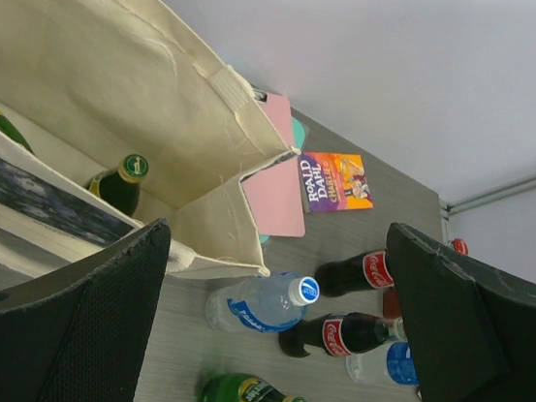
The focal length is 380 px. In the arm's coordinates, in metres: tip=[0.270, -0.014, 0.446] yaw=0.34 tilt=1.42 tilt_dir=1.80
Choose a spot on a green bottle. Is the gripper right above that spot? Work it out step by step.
Green bottle: pixel (233, 391)
Going straight down, the gripper lands at: (76, 337)
Gap right in the picture ≈ 0.170 m
Gap up in the picture ≈ -0.058 m
Picture right, in the arm's axes = (cos(yaw), sin(yaw)) = (cos(0.34), sin(0.34)) = (0.943, 0.333)
Picture up, in the arm's axes = (-sin(yaw), cos(yaw)) = (-0.333, 0.943)
Move = gap right × picture right + gap up × picture up = 0.170 × (0.943, 0.333) + (-0.058) × (-0.333, 0.943) = (0.180, 0.002) m
Goal = tip + move = (0.270, -0.014) + (0.180, 0.002) = (0.450, -0.012) m
Length of the move = √(0.180² + 0.002²) = 0.180 m
Lined up (within 0.02 m)? 0.180 ≥ 0.02, so no
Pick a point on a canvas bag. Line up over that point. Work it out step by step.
Canvas bag: pixel (83, 52)
Going straight down, the gripper lands at: (76, 337)
Gap right in the picture ≈ -0.087 m
Gap up in the picture ≈ 0.249 m
Picture right, in the arm's axes = (cos(yaw), sin(yaw)) = (cos(0.34), sin(0.34)) = (0.943, 0.333)
Picture up, in the arm's axes = (-sin(yaw), cos(yaw)) = (-0.333, 0.943)
Move = gap right × picture right + gap up × picture up = -0.087 × (0.943, 0.333) + 0.249 × (-0.333, 0.943) = (-0.165, 0.206) m
Goal = tip + move = (0.270, -0.014) + (-0.165, 0.206) = (0.105, 0.192) m
Length of the move = √((-0.165)² + 0.206²) = 0.264 m
Lined up before moving (within 0.02 m)? 0.264 ≥ 0.02, so no
